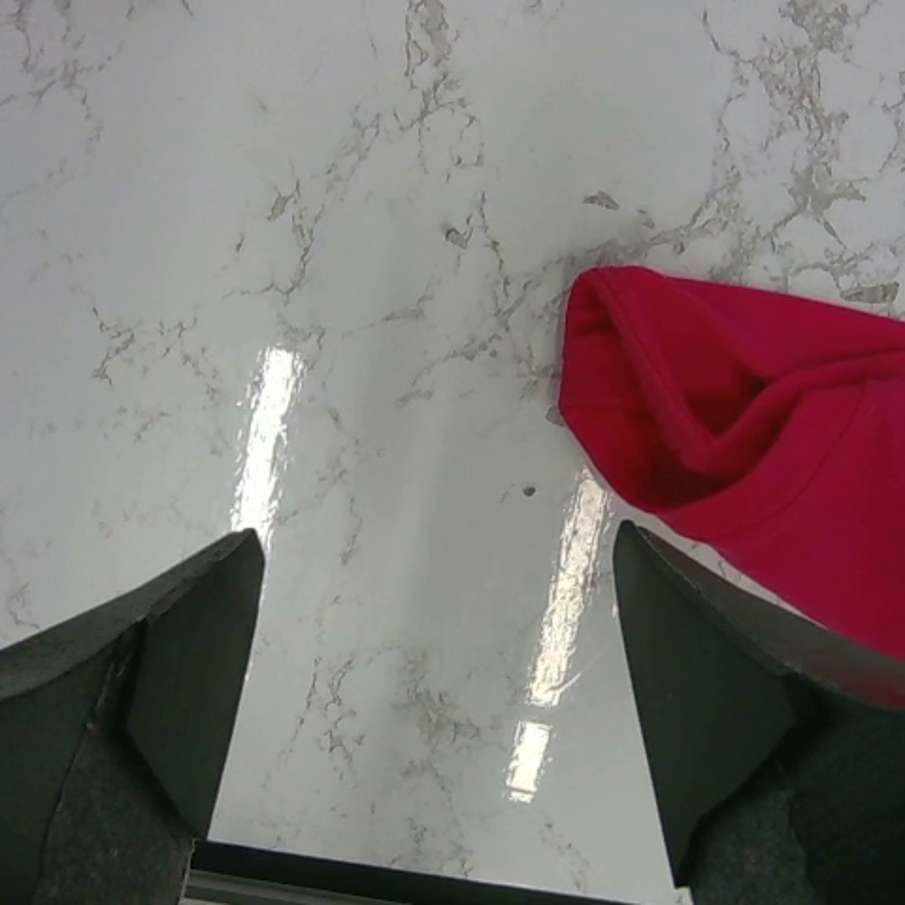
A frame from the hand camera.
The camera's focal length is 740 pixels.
the red cloth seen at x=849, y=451 approach depth from fingertips	0.111m
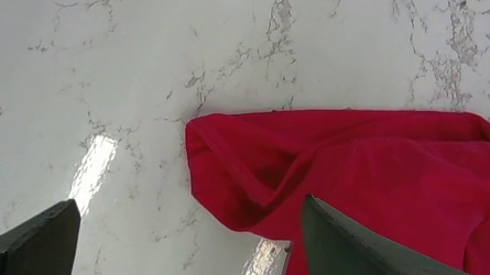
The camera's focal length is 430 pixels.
the red cloth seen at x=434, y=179 approach depth from fingertips	0.096m
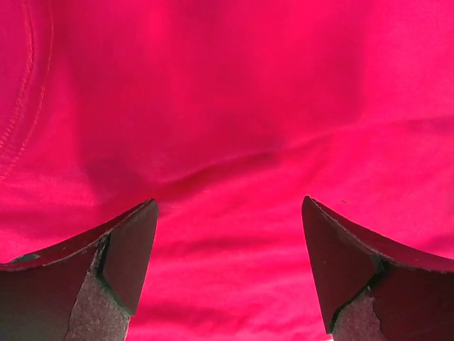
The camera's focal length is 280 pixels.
the red cloth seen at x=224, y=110 approach depth from fingertips	0.036m
